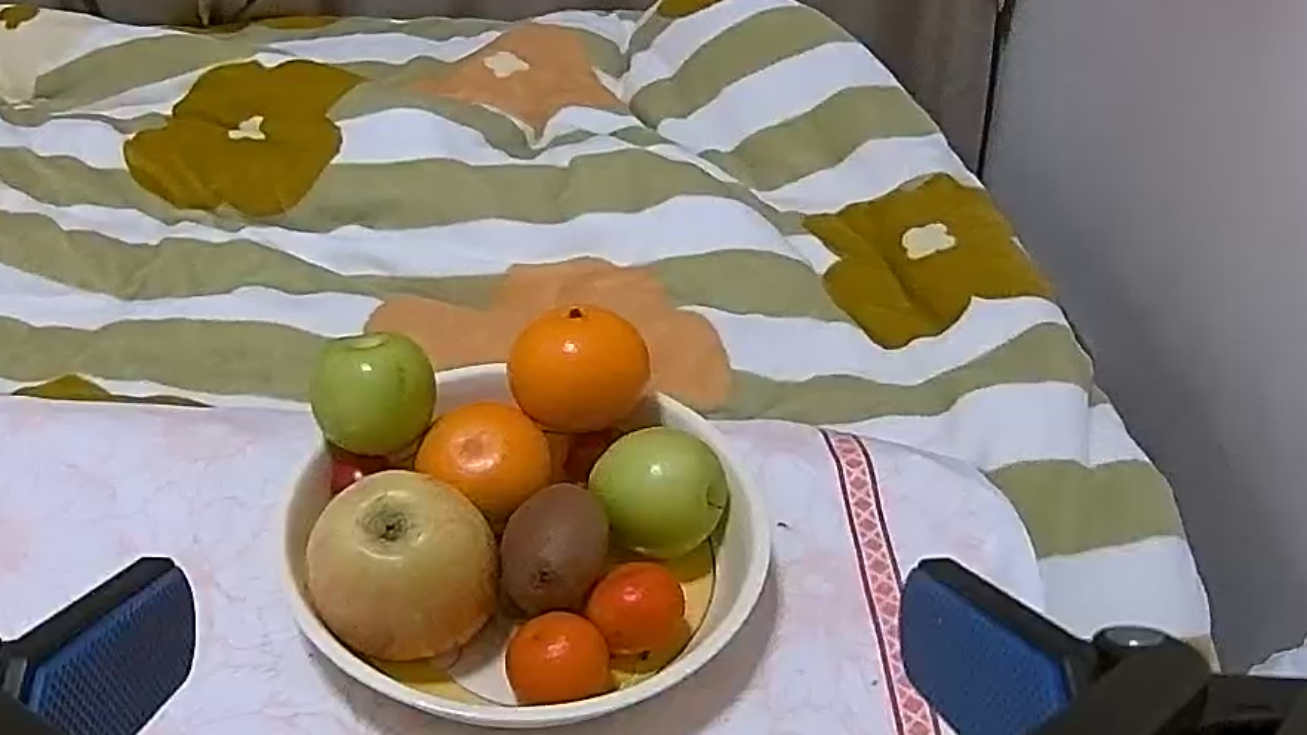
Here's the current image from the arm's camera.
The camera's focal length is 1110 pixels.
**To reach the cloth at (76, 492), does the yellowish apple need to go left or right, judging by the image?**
Left.

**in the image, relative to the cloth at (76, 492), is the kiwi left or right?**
Right.

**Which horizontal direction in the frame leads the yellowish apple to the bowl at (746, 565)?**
Right.

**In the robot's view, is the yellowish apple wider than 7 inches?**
Nope.

